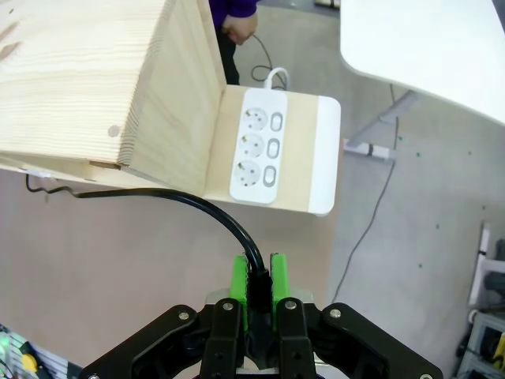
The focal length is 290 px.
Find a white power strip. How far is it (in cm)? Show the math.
Position in the image: (260, 138)
Opposite edges: (236, 142), (282, 149)
Span in the image = sqrt((282 - 236)^2 + (149 - 142)^2) = 47 px
True span: about 6.9 cm
Depth = focal length * true span / span in the image = 290 * 6.9 / 47 = 42.6 cm
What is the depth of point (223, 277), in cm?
48.7
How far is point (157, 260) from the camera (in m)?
0.49
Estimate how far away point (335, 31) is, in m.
1.56
